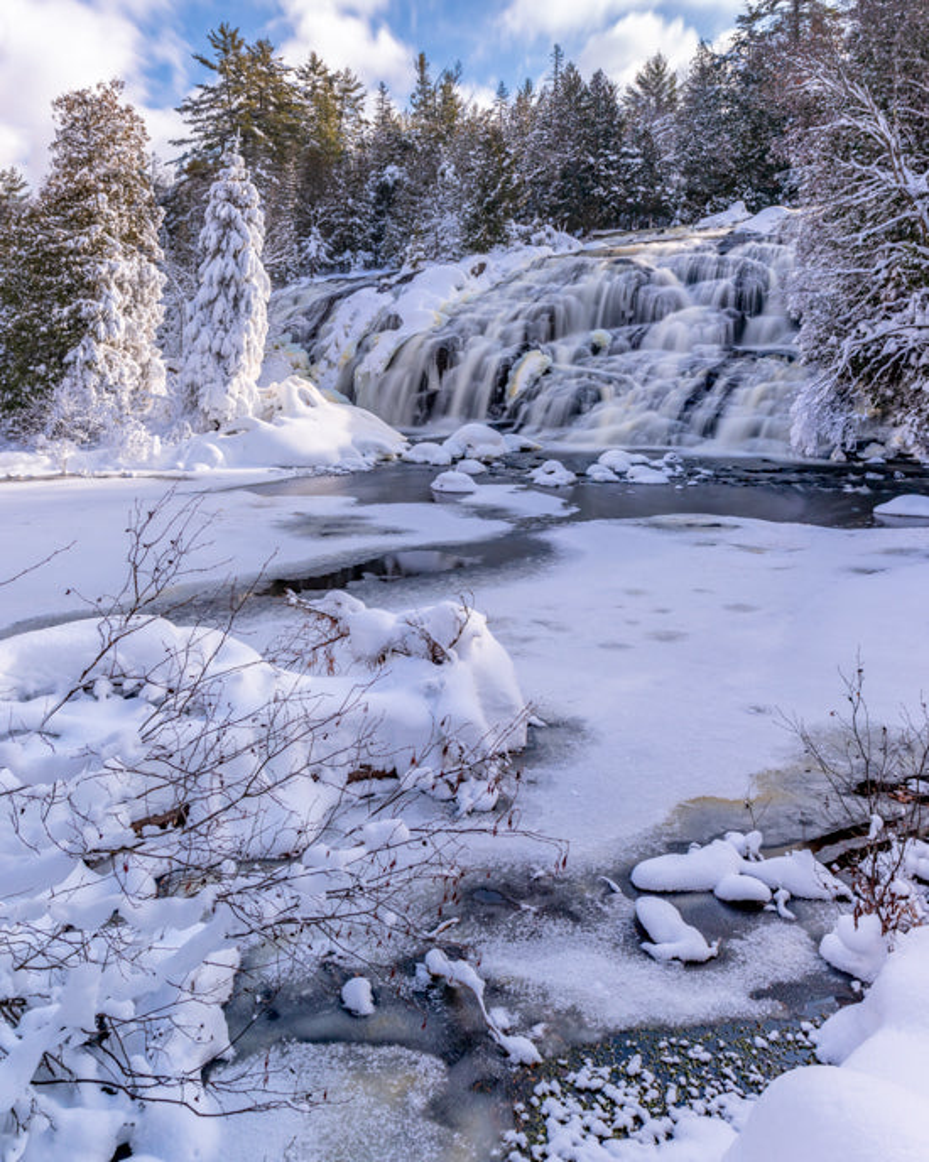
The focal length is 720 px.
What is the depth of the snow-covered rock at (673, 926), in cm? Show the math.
Edges: (636, 899), (707, 961)
Physical size ≈ 36.5 cm
Apparent size = sqrt((707 - 636)^2 + (961 - 899)^2) = 94 px
Distance from the camera = focal length * physical size / apparent size = 720 * 36.5 / 94 = 279.6 cm
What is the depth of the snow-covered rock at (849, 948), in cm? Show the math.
Edges: (819, 949), (888, 949)
Physical size ≈ 25.3 cm
Apparent size = 888 - 819 = 69 px
Distance from the camera = focal length * physical size / apparent size = 720 * 25.3 / 69 = 264.0 cm
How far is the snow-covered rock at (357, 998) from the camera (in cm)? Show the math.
Edges: (357, 976), (357, 1016)
Physical size ≈ 14.0 cm
Apparent size = 1016 - 976 = 40 px
Distance from the camera = focal length * physical size / apparent size = 720 * 14.0 / 40 = 252.0 cm
